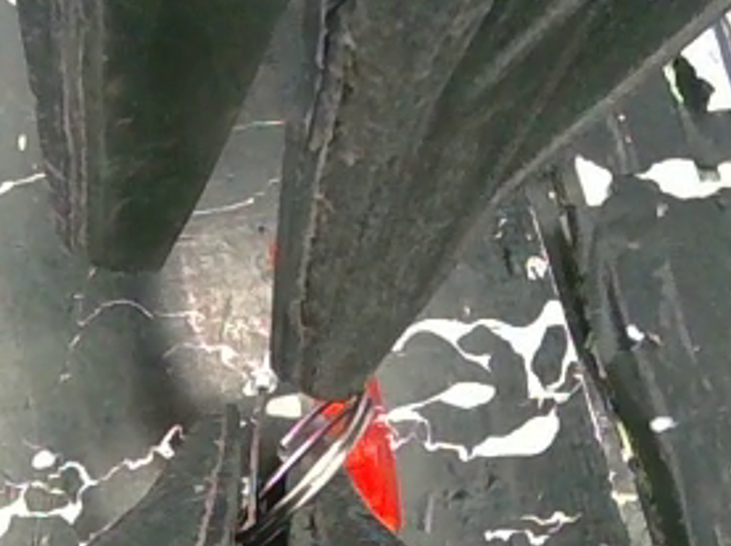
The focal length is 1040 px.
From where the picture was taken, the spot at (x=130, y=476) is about 241 millimetres away.
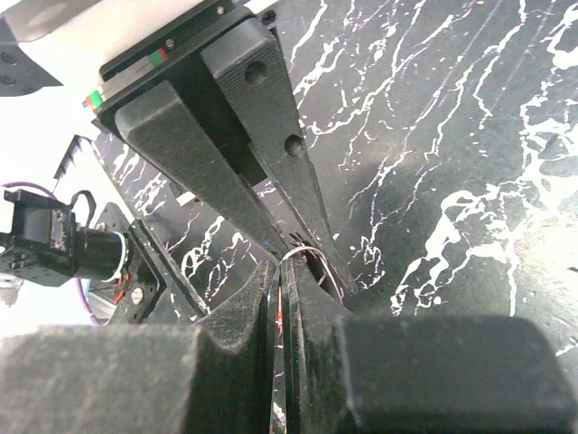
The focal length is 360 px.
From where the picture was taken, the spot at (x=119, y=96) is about 110 millimetres away.
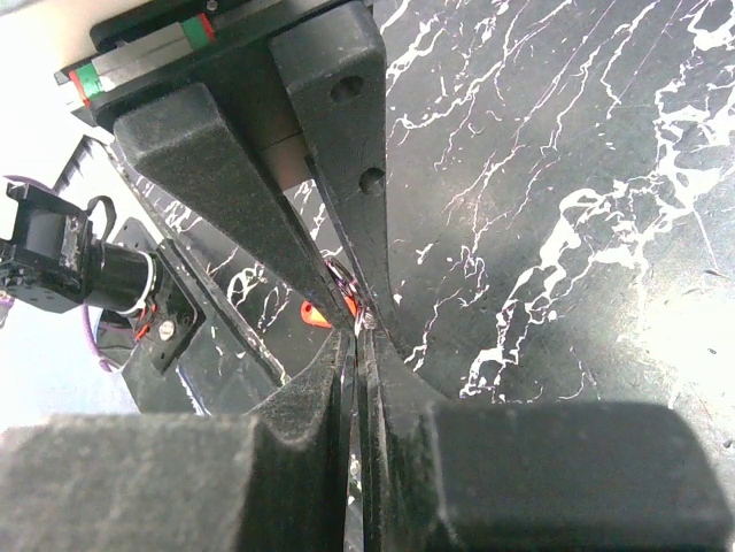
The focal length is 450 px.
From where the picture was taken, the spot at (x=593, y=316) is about 235 millimetres away.
